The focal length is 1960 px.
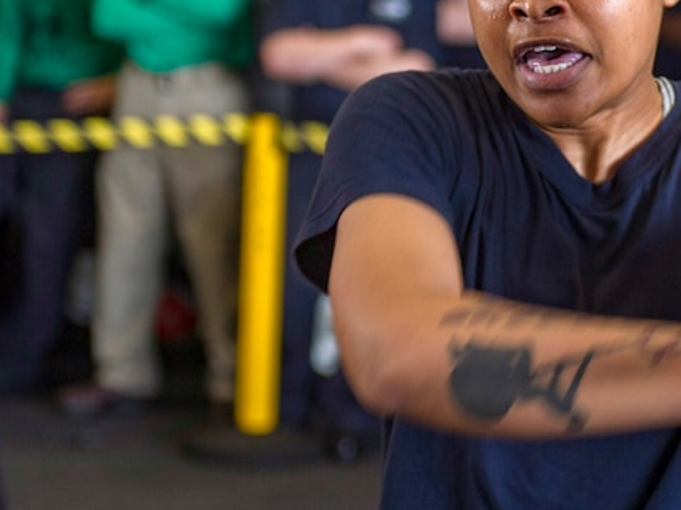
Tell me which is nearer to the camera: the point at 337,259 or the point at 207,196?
the point at 337,259

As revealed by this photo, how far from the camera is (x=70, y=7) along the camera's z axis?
7.36m

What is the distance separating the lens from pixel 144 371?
7237mm

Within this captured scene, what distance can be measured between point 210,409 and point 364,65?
1603mm

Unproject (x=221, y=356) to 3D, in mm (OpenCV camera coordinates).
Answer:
(-429, 367, 7128)

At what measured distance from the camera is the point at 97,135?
6751mm

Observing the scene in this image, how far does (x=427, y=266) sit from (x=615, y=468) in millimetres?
291

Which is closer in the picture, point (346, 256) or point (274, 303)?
point (346, 256)

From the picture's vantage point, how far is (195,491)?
6.15 meters

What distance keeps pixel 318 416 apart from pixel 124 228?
103 cm

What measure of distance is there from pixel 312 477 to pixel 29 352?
160cm

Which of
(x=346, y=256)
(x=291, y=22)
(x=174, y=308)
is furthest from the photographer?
(x=174, y=308)

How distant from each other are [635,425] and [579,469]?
0.89 ft

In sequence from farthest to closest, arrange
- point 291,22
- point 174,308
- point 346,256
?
point 174,308 > point 291,22 > point 346,256

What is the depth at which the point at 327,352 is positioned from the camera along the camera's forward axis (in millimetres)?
6753

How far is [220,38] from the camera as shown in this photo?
6920 mm

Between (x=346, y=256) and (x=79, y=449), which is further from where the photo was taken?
(x=79, y=449)

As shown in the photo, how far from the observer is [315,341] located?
673cm

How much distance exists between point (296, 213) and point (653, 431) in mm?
4841

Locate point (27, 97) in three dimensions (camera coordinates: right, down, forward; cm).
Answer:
(-118, -60, 749)

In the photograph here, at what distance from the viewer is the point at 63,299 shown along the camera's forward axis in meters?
7.66

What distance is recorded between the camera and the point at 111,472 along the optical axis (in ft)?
20.9

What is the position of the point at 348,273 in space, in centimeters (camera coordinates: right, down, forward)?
(1, 2, 163)
